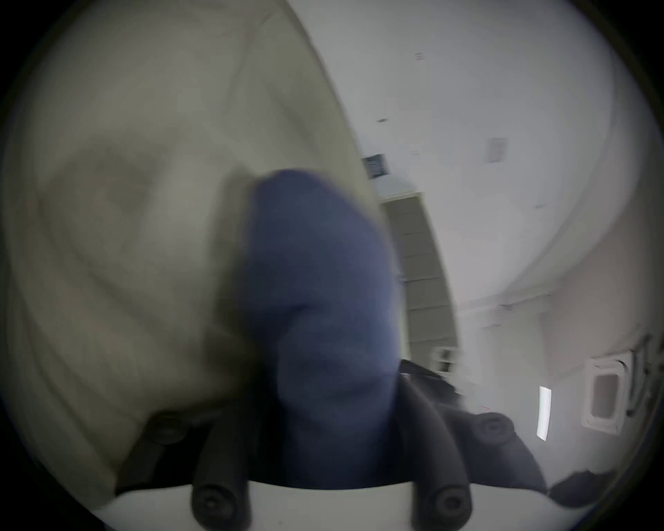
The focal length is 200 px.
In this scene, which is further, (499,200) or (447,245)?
(447,245)

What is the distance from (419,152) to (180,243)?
4.415ft

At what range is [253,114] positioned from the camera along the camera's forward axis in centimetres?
10.0

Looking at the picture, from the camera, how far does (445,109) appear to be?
73.4cm

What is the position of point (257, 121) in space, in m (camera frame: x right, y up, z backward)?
(-0.051, 0.100, -0.105)

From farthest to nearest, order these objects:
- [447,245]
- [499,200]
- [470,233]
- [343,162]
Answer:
[447,245] > [470,233] > [499,200] > [343,162]

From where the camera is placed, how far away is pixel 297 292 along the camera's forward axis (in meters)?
0.072

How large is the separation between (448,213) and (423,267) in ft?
2.828

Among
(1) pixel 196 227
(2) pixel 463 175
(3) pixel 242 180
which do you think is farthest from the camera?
(2) pixel 463 175

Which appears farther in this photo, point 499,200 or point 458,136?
point 499,200

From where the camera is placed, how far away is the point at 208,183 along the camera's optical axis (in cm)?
6.8

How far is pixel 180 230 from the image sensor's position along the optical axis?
5.5cm

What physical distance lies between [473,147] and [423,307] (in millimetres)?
1094

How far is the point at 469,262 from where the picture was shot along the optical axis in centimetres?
229.6

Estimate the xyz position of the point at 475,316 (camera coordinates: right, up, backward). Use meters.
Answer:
(2.747, -0.962, -3.063)

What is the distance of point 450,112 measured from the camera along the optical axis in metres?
0.745

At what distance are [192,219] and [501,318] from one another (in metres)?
4.463

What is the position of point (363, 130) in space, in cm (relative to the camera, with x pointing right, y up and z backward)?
(17.8, 76.2, -92.7)

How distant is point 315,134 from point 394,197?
125.5cm

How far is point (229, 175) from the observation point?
0.078 m

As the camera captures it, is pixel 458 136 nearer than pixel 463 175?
Yes

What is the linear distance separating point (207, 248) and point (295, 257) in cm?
3.6

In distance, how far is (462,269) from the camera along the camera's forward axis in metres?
2.475
